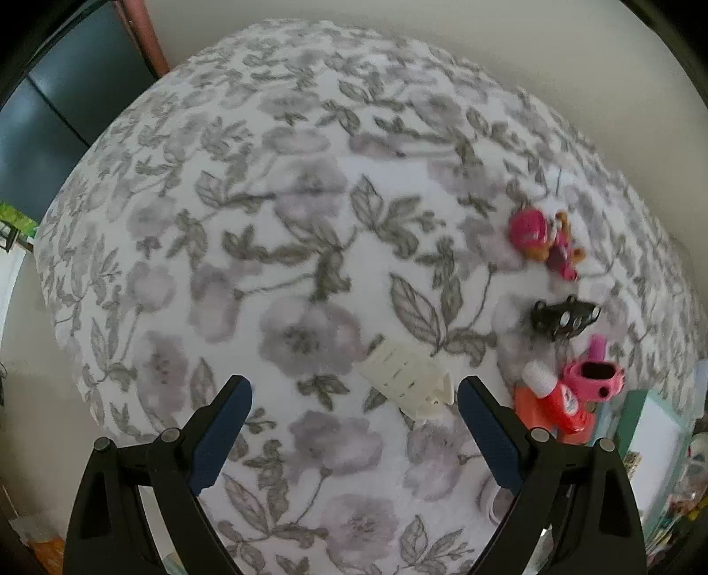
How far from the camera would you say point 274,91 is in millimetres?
244

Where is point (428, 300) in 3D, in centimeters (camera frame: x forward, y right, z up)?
(18.8, 5.4, 0.2)

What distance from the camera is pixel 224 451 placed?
0.077 metres

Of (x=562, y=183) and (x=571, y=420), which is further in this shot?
(x=562, y=183)

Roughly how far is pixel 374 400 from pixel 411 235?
12.3cm

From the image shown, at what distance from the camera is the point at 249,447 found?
0.166m

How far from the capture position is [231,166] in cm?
21.6

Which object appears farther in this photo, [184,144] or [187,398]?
[184,144]

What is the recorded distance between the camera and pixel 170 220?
205 mm

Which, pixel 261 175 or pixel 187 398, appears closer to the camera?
pixel 187 398

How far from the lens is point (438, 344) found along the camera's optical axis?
0.597 feet

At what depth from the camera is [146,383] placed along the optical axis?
0.173 m

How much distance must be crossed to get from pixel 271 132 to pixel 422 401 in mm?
270

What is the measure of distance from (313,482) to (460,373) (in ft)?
0.427

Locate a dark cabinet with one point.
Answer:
(49, 106)

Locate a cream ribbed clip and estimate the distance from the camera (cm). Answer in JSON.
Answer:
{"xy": [409, 383], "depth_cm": 13.3}

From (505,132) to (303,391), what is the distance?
1.093 feet

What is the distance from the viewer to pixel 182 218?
0.205m

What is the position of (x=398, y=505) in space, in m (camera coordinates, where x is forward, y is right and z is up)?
(0.156, 0.033, -0.147)
